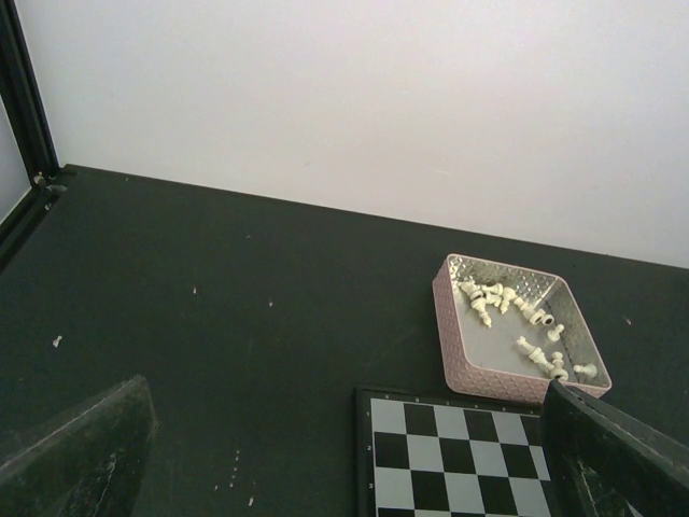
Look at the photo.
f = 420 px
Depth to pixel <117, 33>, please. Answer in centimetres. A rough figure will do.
Approximately 48 centimetres.
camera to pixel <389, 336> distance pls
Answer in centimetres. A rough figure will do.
Approximately 49 centimetres.
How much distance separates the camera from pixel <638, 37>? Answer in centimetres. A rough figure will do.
Approximately 51 centimetres.
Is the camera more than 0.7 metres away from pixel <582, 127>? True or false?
False.
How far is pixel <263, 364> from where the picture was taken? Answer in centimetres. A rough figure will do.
Approximately 42 centimetres.
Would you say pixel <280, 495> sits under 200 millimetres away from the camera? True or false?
False.
